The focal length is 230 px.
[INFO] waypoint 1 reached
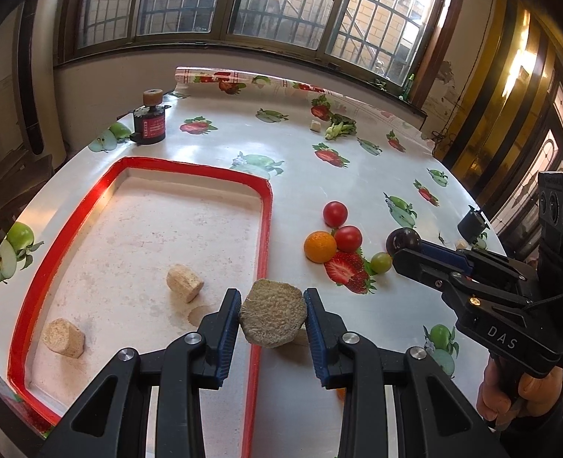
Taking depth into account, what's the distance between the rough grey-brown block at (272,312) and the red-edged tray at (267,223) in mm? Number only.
139

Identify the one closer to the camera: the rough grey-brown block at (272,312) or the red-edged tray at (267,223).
rough grey-brown block

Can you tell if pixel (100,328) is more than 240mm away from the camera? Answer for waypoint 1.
no

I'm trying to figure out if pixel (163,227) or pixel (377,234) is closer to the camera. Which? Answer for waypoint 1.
pixel (163,227)

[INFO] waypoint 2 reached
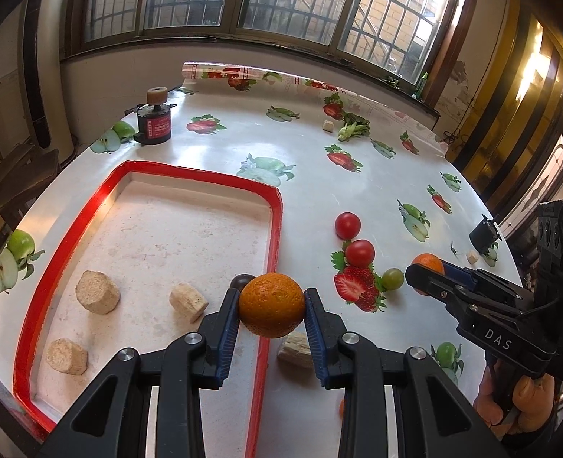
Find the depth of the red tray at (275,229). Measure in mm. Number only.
229

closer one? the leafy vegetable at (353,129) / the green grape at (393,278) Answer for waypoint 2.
green grape

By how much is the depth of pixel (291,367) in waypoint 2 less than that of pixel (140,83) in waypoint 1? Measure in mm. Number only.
896

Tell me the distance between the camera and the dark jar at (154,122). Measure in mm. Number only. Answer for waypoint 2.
287

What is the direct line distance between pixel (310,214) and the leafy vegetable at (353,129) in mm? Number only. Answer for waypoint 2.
311

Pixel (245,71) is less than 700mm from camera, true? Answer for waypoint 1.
no

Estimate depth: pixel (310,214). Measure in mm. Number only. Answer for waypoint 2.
289

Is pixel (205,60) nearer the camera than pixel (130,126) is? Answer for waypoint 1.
no

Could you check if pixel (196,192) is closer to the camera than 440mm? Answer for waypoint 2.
yes

